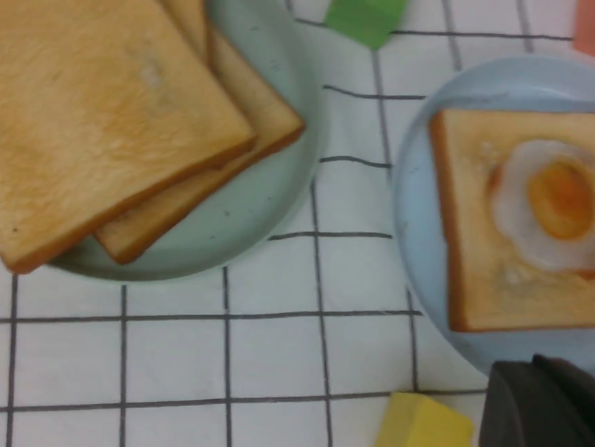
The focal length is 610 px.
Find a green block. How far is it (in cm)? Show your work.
Pixel: (373, 21)
Edges: (326, 24), (398, 24)
Apparent size = 398 − 326 = 72 px
Physical size ≈ 4.0 cm
Depth = focal length × physical size / apparent size = 610 × 4.0 / 72 = 33.9 cm
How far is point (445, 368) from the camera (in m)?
0.313
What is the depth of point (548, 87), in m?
0.356
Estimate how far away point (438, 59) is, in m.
0.355
